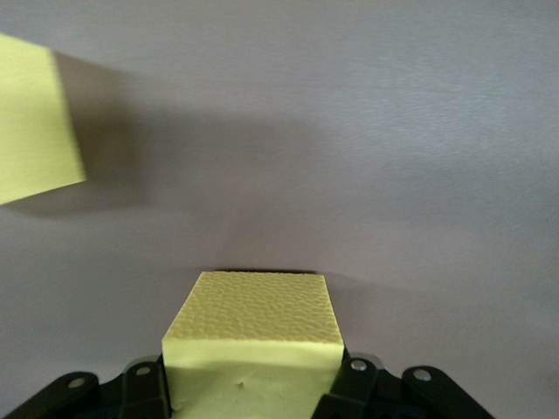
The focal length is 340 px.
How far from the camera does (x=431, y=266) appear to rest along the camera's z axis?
169 millimetres

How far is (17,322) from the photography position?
0.179 m

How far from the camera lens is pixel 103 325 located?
179mm

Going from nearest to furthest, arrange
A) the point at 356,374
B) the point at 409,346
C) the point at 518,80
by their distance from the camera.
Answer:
the point at 356,374 < the point at 518,80 < the point at 409,346

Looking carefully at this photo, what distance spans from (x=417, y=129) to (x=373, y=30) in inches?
1.84

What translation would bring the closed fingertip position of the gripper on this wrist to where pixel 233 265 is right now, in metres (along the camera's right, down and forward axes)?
(-0.013, -0.032, 0.006)

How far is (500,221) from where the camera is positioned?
163mm

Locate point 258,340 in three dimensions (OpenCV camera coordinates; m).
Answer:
(-0.007, 0.040, 0.104)

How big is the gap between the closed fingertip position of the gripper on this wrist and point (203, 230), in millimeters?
57

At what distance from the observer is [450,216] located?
0.163m

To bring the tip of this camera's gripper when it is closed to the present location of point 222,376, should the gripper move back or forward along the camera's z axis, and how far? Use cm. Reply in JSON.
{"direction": "back", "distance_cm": 5.9}

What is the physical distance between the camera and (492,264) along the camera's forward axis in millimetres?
169

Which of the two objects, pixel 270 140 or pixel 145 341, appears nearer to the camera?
pixel 270 140

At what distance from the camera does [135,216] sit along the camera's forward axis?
0.539 ft

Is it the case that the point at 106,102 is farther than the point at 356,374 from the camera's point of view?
Yes

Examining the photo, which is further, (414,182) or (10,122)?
(414,182)

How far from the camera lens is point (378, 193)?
0.160 metres

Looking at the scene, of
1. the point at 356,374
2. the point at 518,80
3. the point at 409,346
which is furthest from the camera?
the point at 409,346

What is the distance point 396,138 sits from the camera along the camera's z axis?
0.154 m

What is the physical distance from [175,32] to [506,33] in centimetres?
14.2

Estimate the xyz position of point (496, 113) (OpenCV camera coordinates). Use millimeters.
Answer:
(97, -44, 151)

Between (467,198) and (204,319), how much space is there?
0.430 feet

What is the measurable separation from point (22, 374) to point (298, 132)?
201 millimetres

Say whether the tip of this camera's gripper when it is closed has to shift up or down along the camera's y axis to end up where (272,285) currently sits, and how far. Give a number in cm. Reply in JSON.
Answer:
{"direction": "up", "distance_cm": 2.7}

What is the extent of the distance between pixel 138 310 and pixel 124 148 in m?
0.084

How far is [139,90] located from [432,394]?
16.1 centimetres

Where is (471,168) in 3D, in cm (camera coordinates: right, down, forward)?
(8.9, -2.0, 15.7)
